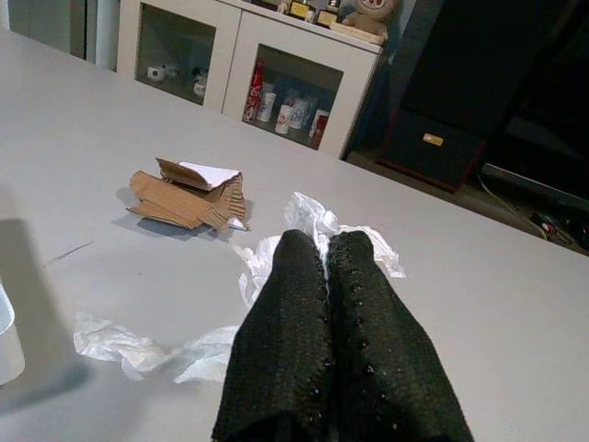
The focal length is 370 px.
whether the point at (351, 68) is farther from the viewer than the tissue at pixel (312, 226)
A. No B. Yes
B.
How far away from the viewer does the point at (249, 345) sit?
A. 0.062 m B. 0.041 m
A.
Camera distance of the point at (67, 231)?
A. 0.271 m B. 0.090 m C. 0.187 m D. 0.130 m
A.
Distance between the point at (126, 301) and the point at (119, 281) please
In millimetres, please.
21 mm.
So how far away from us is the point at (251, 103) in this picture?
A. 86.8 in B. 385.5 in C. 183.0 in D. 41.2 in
D.
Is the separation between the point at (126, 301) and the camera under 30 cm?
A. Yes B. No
A.
